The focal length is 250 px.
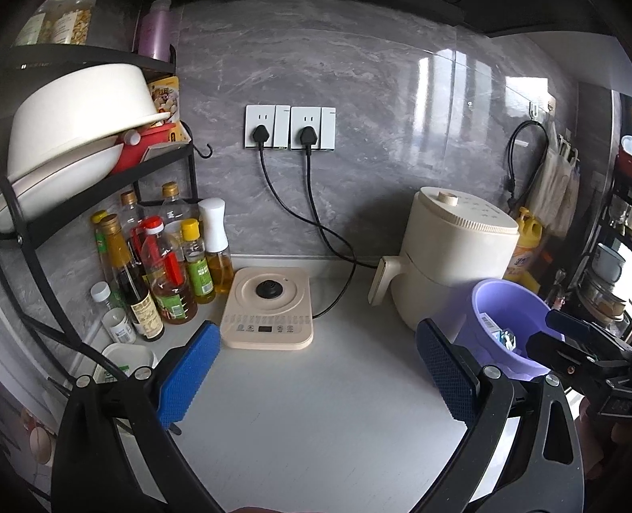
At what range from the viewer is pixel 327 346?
0.429 metres

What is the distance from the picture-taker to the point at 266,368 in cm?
37.8

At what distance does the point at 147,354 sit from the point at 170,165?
383mm

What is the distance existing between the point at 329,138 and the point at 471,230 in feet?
1.011

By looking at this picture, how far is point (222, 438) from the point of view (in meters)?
0.260

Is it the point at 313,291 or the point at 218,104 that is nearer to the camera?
the point at 218,104

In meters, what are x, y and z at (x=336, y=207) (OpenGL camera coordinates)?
(0.045, 0.107, -0.528)

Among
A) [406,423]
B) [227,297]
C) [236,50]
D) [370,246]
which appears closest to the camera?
[406,423]

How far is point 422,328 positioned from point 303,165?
1.429ft

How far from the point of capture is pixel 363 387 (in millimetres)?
356

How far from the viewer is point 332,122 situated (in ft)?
1.392

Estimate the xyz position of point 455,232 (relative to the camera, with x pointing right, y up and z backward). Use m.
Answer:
(0.213, 0.037, -0.334)

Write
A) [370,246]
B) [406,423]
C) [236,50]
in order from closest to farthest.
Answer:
[406,423]
[236,50]
[370,246]

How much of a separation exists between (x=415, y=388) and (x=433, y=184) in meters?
0.437

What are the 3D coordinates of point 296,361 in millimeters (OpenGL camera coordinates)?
(-33, -181, -396)

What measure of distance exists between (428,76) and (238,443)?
0.737m

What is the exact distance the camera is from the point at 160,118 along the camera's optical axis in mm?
178

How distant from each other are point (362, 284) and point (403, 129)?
1.220 ft

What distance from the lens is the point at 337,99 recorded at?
0.406 meters

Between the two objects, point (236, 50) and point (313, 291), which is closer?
point (236, 50)

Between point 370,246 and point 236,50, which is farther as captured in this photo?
point 370,246

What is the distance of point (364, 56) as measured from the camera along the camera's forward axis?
0.355m

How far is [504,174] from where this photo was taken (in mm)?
492
